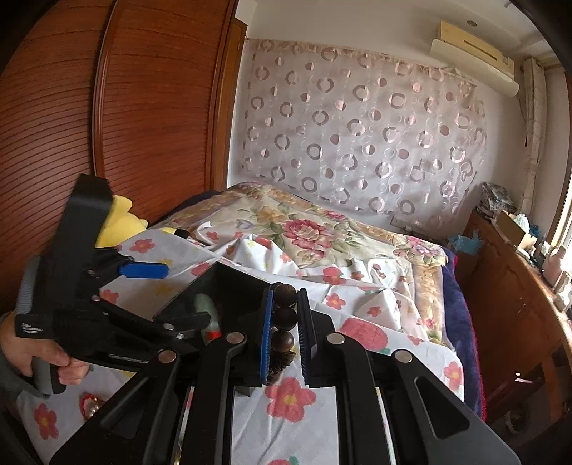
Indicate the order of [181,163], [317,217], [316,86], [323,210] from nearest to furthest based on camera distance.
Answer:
[181,163], [317,217], [323,210], [316,86]

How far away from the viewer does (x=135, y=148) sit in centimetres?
72.5

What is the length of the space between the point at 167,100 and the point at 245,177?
1498 mm

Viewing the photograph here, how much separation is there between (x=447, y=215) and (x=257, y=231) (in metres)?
1.69

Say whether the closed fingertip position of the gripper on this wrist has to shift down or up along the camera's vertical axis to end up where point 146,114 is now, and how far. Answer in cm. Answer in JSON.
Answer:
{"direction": "up", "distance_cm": 58.1}

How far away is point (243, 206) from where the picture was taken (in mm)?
1146

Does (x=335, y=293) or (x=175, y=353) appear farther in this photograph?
(x=335, y=293)

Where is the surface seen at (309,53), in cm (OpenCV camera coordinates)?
(22.3, -168.7, 143.5)

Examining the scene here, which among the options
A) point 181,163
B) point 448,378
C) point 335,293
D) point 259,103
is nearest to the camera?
point 448,378

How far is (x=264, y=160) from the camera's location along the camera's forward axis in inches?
82.59

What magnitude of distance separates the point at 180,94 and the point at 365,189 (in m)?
1.64

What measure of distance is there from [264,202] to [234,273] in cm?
97.8

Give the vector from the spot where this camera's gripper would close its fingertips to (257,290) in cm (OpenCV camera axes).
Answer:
(-3.7, 2.8, 15.4)

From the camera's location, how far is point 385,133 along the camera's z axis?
5.131 ft

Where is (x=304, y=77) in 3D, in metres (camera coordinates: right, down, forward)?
(0.171, -1.468, 1.573)

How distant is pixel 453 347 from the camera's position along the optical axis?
551mm

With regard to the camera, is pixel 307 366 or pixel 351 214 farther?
pixel 351 214

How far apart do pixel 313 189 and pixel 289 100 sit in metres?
0.89

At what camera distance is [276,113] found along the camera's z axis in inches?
72.03

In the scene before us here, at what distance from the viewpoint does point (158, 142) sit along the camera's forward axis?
83.1 cm

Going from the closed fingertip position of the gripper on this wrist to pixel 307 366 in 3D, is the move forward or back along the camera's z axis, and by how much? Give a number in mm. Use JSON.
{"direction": "back", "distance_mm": 58}

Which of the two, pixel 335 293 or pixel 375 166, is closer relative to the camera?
pixel 335 293

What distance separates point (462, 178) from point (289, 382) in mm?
2054

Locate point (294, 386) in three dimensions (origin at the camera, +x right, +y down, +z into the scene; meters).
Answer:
(0.011, 0.168, 0.215)

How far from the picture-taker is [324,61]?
1438 millimetres

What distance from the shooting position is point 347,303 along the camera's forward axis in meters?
0.53

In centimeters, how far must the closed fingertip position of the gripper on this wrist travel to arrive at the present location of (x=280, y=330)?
1.9
